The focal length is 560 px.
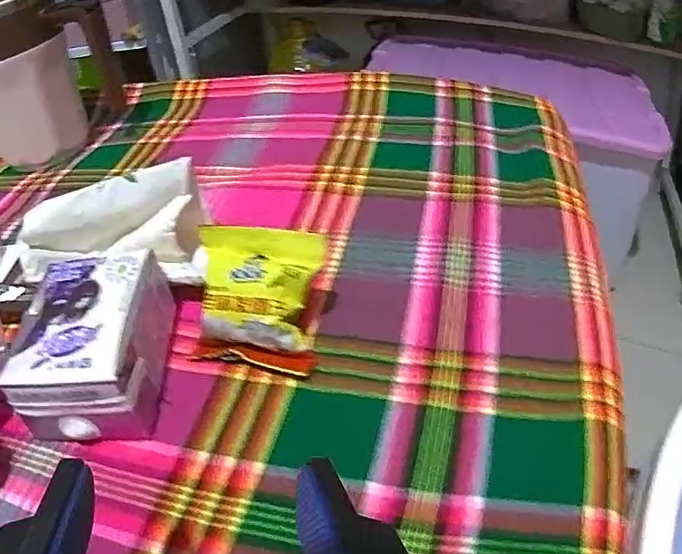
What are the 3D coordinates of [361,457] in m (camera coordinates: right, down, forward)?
(0.009, 0.060, 0.184)

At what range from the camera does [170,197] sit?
0.812ft

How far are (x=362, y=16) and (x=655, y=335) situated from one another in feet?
2.850

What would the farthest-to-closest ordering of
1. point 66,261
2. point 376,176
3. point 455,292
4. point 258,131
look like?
point 258,131 > point 376,176 > point 455,292 > point 66,261

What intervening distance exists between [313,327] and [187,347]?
53mm

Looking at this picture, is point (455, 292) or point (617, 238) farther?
point (617, 238)

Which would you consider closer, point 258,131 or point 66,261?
point 66,261

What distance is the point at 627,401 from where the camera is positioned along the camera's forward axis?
0.790 m

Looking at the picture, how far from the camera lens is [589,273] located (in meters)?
0.250

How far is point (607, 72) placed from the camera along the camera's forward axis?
941 millimetres

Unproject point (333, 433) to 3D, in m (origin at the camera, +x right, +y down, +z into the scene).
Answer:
(-0.002, 0.054, 0.191)

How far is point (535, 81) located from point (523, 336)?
0.820 m

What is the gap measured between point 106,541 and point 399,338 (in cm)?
13.5

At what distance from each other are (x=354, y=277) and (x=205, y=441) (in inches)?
4.00

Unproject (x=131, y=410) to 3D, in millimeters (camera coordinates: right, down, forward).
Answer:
(-71, 46, 178)

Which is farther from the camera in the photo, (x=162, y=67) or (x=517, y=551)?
(x=162, y=67)

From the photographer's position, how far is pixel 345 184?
0.313 meters

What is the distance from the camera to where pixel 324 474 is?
0.362 feet

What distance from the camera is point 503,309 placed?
23.4 cm

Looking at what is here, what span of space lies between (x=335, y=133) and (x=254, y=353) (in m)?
0.193

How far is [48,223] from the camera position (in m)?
0.231

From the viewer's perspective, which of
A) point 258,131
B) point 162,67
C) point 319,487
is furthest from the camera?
point 162,67

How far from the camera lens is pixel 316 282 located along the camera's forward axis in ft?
0.829
